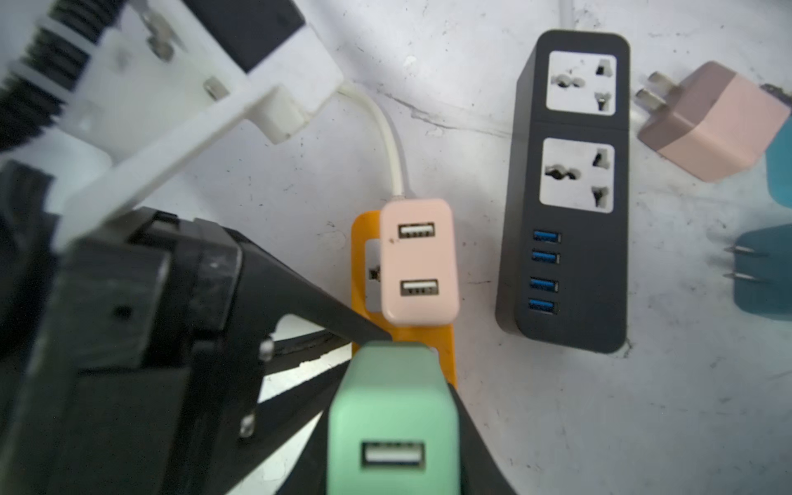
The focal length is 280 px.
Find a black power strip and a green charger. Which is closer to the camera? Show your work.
Black power strip: at (562, 281), depth ≈ 13.0 cm
Green charger: at (383, 463), depth ≈ 5.6 cm
Compare the depths: 5.6 < 13.0
Answer: green charger
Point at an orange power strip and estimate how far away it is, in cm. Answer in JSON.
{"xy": [433, 335], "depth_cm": 13.0}
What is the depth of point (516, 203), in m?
0.15
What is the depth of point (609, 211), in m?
0.13
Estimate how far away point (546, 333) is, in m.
0.13
